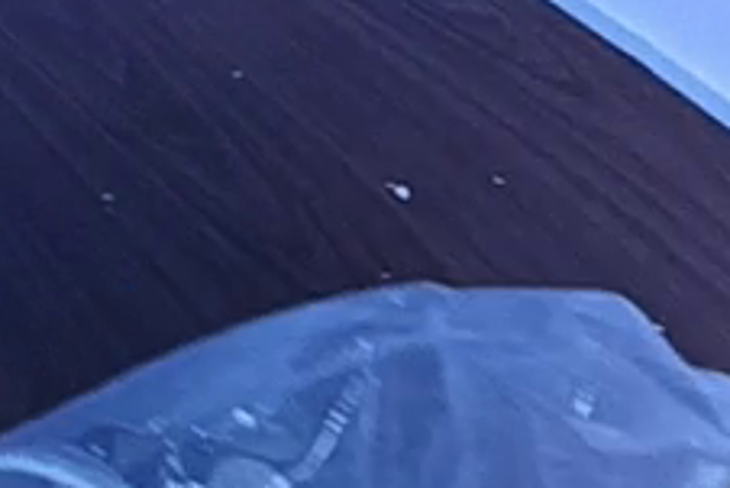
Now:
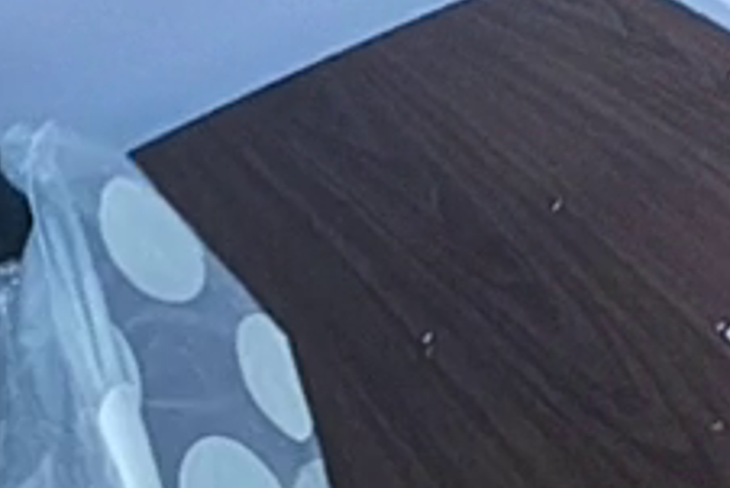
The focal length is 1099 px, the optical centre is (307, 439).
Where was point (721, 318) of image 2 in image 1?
[392, 178]
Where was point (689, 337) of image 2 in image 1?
[360, 194]
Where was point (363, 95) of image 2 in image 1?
out of view
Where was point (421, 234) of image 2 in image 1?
[105, 100]
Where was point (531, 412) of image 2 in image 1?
[204, 263]
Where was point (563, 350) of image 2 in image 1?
[237, 206]
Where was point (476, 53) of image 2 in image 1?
out of view
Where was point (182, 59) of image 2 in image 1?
out of view
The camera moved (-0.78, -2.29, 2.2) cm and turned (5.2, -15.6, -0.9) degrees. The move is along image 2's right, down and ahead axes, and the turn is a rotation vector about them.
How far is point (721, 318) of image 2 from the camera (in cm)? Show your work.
Match in image 1: (392, 178)
Lens distortion: too large to triangulate
Depth by eye ≈ 47.5 cm
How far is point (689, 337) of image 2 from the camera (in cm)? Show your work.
Match in image 1: (360, 194)
Lens distortion: too large to triangulate
Depth by eye ≈ 47.2 cm
